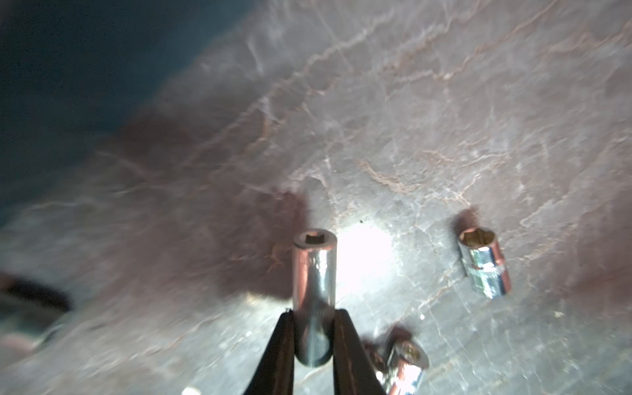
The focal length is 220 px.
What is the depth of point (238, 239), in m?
0.097
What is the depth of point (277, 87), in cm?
8.5
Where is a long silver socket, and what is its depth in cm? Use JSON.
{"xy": [317, 323], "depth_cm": 7.7}
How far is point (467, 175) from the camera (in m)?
0.106
